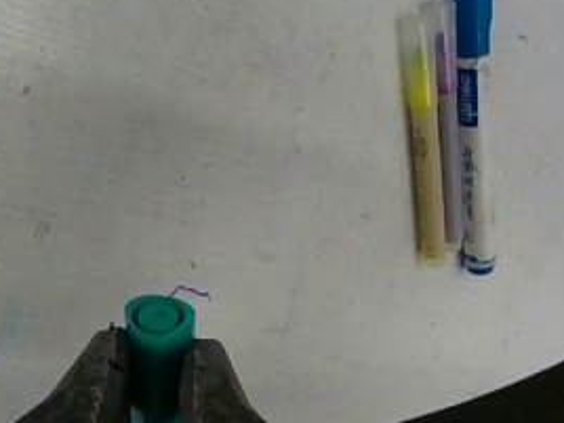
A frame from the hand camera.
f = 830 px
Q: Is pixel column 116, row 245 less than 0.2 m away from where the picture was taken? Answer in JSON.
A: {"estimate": false}
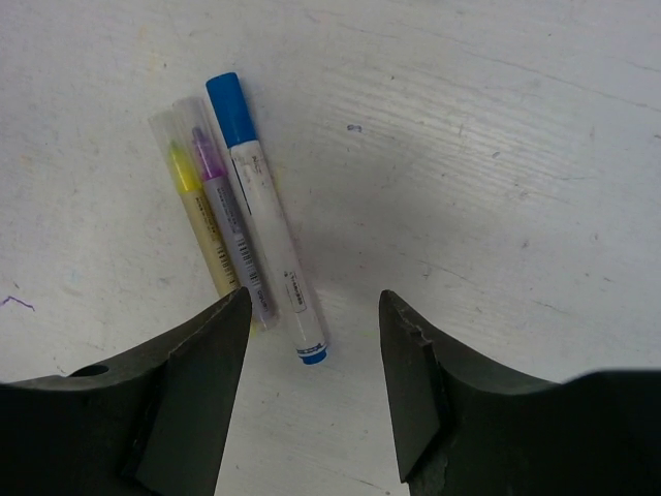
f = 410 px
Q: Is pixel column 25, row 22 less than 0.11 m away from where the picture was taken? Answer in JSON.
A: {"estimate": false}
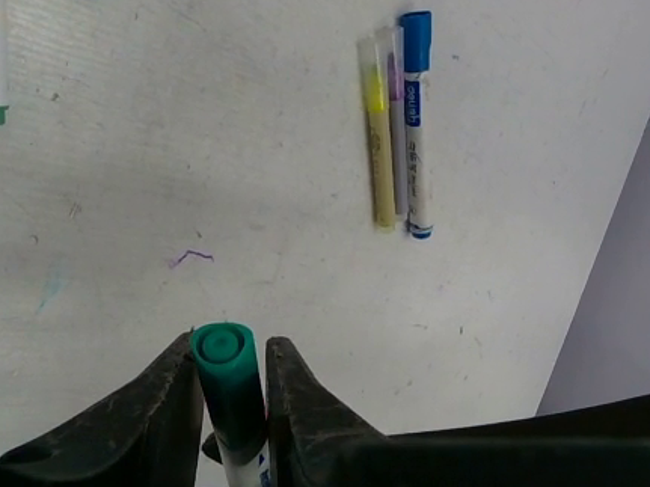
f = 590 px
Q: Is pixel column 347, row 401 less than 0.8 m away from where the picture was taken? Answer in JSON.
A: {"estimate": true}
